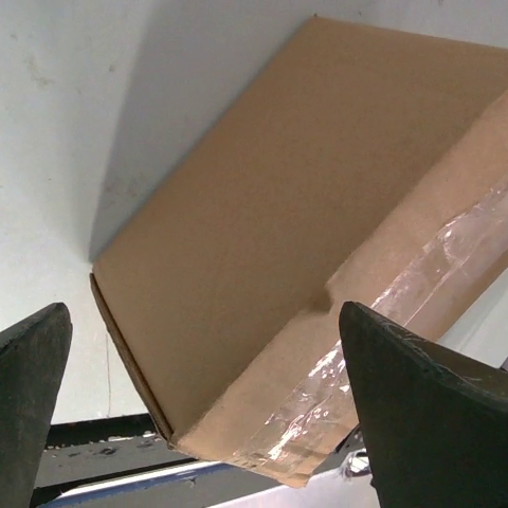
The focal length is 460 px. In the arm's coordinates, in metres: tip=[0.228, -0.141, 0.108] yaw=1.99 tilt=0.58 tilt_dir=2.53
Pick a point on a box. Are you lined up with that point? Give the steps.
Box: at (362, 191)
Where the gripper would land: (104, 189)
Error right in the picture ≈ 0.062 m
Error up in the picture ≈ 0.028 m
Picture right, in the arm's axes = (cos(yaw), sin(yaw)) = (cos(1.99), sin(1.99)) = (-0.407, 0.913)
Picture up, in the arm's axes = (-sin(yaw), cos(yaw)) = (-0.913, -0.407)
Move = error right * picture right + error up * picture up = 0.062 * (-0.407, 0.913) + 0.028 * (-0.913, -0.407) = (-0.051, 0.045) m
Goal = tip + move = (0.228, -0.141) + (-0.051, 0.045) = (0.177, -0.096) m
Length of the move = sqrt((-0.051)^2 + 0.045^2) = 0.068 m
Lined up (within 0.02 m)? 0.068 >= 0.02, so no
